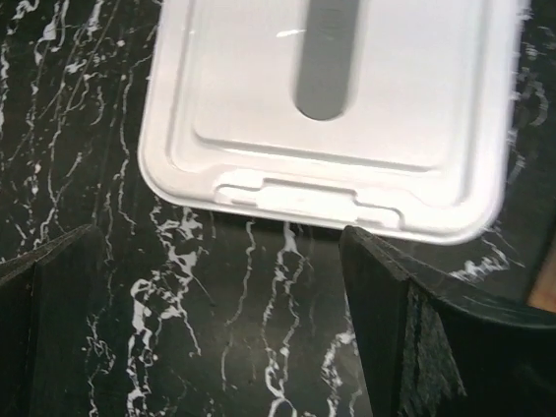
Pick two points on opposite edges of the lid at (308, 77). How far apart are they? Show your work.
Actual size ≈ 21.1 cm
Endpoints: (153, 62), (510, 97)
Apparent size = √((510 − 153)² + (97 − 62)²) = 359 px
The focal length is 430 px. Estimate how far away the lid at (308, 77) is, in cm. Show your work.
Distance from the camera = focal length × actual size ÷ apparent size = 430 × 21.1 ÷ 359 = 25.3 cm
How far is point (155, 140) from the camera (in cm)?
26.3
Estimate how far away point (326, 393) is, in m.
0.383
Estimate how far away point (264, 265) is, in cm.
40.0
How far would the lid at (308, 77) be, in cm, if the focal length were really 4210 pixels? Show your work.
Distance from the camera = focal length × actual size ÷ apparent size = 4210 × 21.1 ÷ 359 = 247.4 cm
